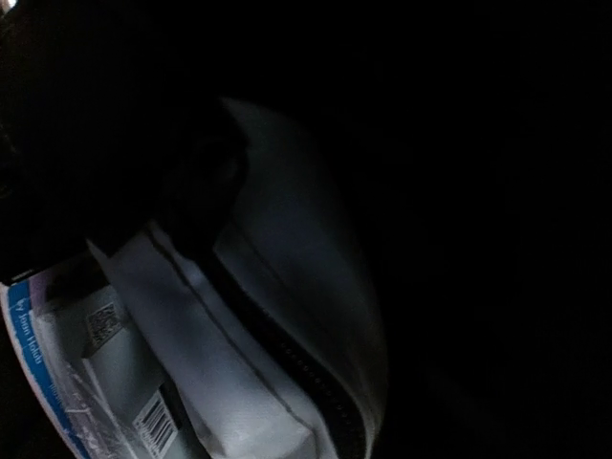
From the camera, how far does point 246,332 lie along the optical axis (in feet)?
0.253

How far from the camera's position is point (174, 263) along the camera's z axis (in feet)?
0.252

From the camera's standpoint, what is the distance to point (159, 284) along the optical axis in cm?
7.7

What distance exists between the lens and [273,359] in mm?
77

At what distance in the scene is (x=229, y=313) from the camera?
77mm

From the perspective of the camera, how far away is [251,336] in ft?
0.253

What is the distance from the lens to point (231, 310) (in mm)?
77

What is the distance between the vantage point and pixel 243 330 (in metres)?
0.077
